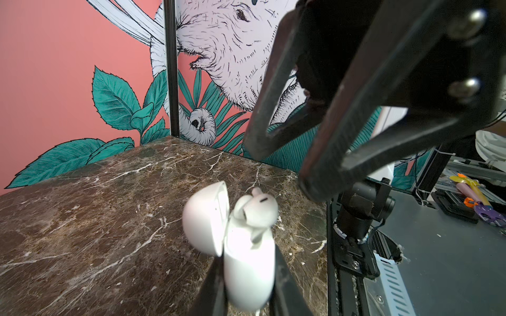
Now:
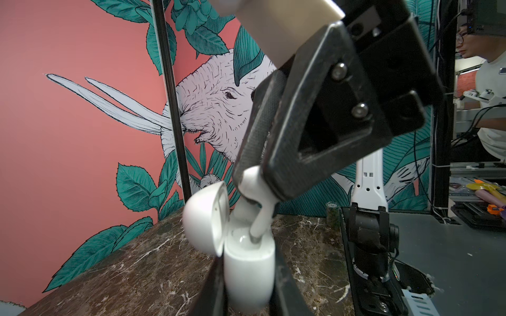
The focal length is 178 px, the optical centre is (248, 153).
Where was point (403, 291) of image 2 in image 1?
[375, 254]
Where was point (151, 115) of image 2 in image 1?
[141, 17]
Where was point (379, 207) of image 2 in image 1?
[383, 178]
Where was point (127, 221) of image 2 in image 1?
[105, 136]
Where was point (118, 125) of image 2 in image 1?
[95, 15]
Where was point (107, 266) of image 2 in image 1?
[80, 176]
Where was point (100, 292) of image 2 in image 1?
[70, 200]
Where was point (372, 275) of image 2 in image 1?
[350, 236]
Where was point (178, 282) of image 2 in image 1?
[157, 206]
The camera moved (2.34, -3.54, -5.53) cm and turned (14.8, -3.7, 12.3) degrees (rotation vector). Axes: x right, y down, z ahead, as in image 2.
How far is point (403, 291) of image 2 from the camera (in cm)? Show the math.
Match in image 1: (375, 254)
Lens distortion: small, but non-square pixels can throw off triangulation
Depth by eye: about 35.4 cm
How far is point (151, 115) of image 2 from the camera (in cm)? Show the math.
Match in image 1: (141, 17)
Lens distortion: small, but non-square pixels can throw off triangulation
Depth by eye: about 84.0 cm
